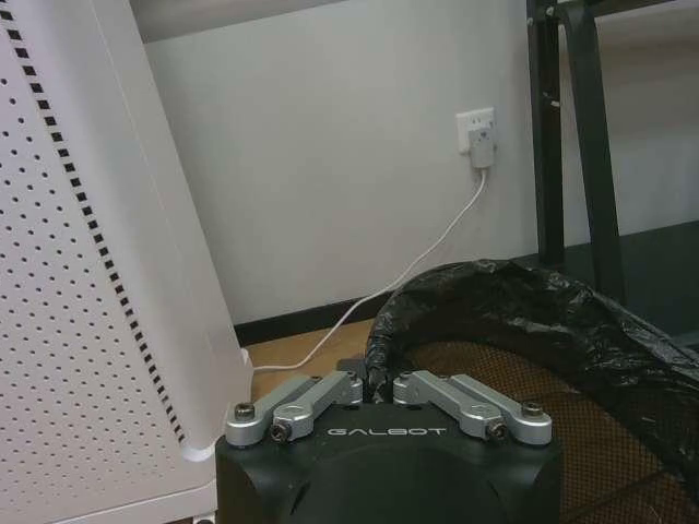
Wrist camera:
[request] Depth check: which is nearer the camera, pixel <649, 64> or pixel <144, 212>?
[reply] pixel <144, 212>
[request] Depth check: which is nearer the camera, pixel <31, 71> or pixel <196, 174>?
[reply] pixel <31, 71>
[request] Depth check: which is nearer the camera, pixel <211, 34> or pixel <381, 276>?
[reply] pixel <211, 34>
[request] quick q: pixel <261, 357> under 60 centimetres from the cam? Answer yes or no.
[reply] no
